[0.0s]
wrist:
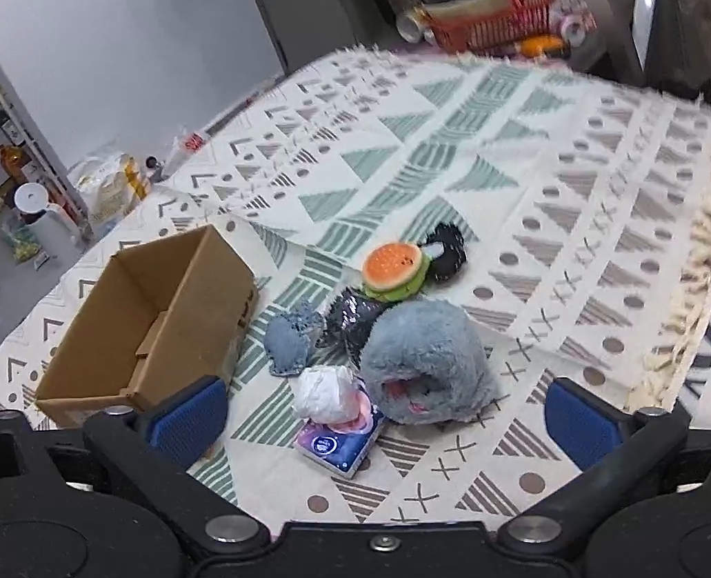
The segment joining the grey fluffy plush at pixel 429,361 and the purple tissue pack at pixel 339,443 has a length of 3.8 inches.
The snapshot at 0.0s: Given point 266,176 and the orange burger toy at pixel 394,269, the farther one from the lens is point 266,176.
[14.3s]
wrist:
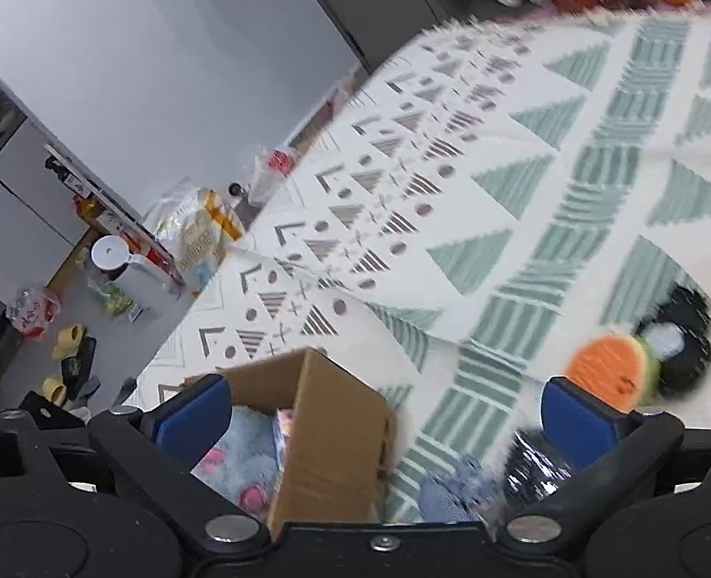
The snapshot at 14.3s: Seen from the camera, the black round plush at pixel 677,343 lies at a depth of 9.6 inches.
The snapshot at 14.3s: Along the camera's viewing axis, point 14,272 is 86.2 inches out.
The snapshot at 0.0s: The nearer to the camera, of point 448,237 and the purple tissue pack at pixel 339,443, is the purple tissue pack at pixel 339,443.
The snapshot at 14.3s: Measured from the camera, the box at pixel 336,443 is 11.8 inches away.
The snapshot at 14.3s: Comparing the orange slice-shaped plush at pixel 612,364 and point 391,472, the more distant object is point 391,472.
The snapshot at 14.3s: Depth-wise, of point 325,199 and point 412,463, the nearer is point 412,463.
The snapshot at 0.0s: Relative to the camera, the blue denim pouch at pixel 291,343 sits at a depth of 17.1 inches.
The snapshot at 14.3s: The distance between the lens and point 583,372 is 9.8 inches.
